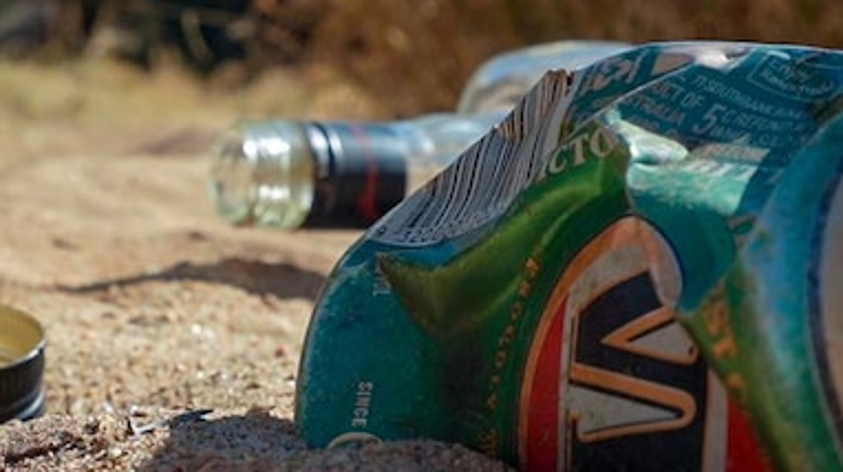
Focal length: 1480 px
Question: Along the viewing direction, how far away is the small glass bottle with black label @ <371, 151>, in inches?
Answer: Approximately 14.0 in.

